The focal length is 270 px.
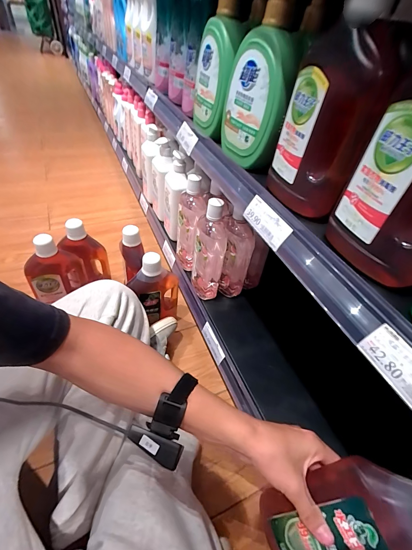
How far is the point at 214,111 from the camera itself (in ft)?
1.738

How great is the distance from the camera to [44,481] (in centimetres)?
52.2

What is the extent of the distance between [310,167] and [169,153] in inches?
22.65

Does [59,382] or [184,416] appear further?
[59,382]

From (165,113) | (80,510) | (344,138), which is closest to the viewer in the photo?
(344,138)

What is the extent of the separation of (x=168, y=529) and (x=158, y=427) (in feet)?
0.412

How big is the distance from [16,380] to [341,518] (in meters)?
0.489

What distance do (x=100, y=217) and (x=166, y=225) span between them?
438mm

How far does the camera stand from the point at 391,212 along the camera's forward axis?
0.908 ft

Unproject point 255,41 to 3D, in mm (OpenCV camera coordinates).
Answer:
(71, -335, 394)

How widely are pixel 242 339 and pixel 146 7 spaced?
92.4 centimetres

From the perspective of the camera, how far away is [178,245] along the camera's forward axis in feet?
2.552

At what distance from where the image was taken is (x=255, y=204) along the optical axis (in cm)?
44.6

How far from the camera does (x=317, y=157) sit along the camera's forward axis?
13.70 inches

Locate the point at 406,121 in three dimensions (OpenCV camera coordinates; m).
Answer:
(0.184, -0.140, 0.250)

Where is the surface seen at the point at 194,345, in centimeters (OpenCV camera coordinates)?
(-3.3, 19.7, 76.6)

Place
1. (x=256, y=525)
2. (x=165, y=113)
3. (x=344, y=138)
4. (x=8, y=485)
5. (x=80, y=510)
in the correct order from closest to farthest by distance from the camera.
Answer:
(x=344, y=138)
(x=8, y=485)
(x=80, y=510)
(x=256, y=525)
(x=165, y=113)

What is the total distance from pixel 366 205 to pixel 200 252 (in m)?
0.384

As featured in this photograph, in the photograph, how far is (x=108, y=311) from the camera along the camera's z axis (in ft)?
1.636

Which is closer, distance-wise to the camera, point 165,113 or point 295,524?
point 295,524

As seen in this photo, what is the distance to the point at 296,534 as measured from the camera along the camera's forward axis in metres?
0.338

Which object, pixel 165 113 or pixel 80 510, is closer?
pixel 80 510

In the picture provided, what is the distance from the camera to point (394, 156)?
264mm
